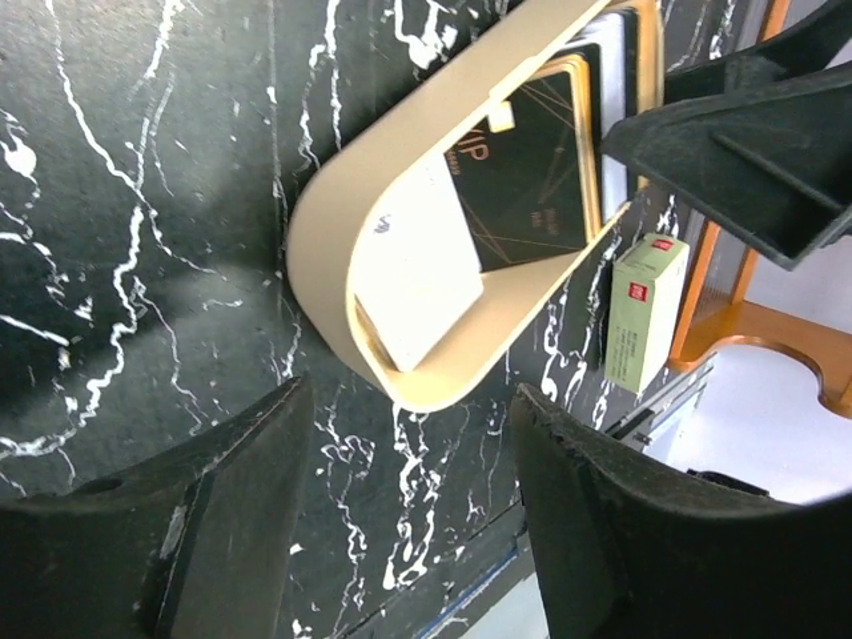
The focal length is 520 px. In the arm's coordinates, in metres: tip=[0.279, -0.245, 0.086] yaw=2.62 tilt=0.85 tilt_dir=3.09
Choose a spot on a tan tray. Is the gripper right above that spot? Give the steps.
Tan tray: pixel (445, 107)
Going straight down, the gripper lands at: (345, 349)
Offset right in the image ≈ 0.050 m
Offset up in the image ≈ 0.068 m
Image right, in the arm's axes = (cos(yaw), sin(yaw)) = (cos(2.62), sin(2.62)) = (-0.867, 0.498)
Image up, in the arm's axes = (-sin(yaw), cos(yaw)) = (-0.498, -0.867)
Move = offset right × image right + offset up × image up = 0.050 × (-0.867, 0.498) + 0.068 × (-0.498, -0.867) = (-0.077, -0.034) m
Goal = tip + move = (0.279, -0.245) + (-0.077, -0.034) = (0.202, -0.279) m
Length of the move = √((-0.077)² + (-0.034)²) = 0.084 m
Lined up (within 0.02 m)? 0.084 ≥ 0.02, so no
